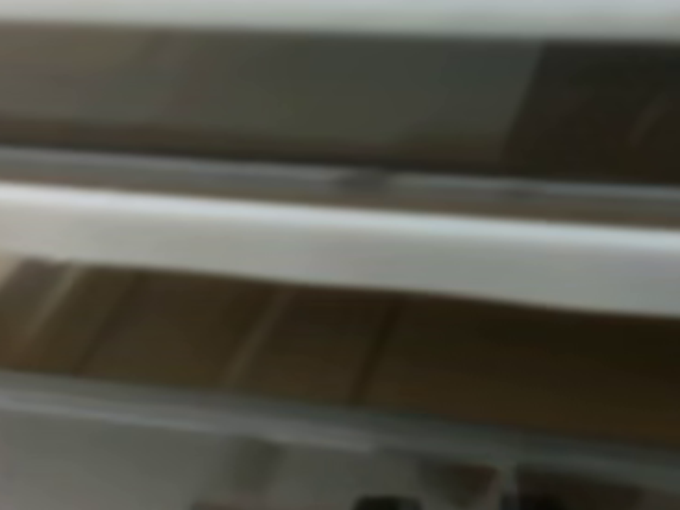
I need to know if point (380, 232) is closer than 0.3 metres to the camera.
Yes.
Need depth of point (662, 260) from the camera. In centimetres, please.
11.5 centimetres.
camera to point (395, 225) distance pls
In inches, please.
4.9 inches.
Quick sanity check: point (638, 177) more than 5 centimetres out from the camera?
Yes.
